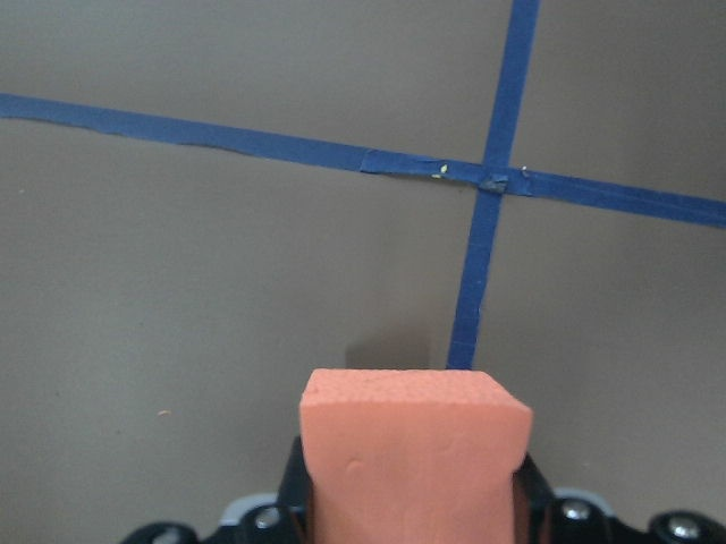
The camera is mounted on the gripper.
please estimate depth for point (362, 81)
~20.4 cm
please estimate depth for point (183, 392)
~20.9 cm
please estimate depth for point (248, 40)
~20.5 cm
please estimate depth for point (420, 181)
~20.3 cm
please estimate depth for point (301, 213)
~20.5 cm
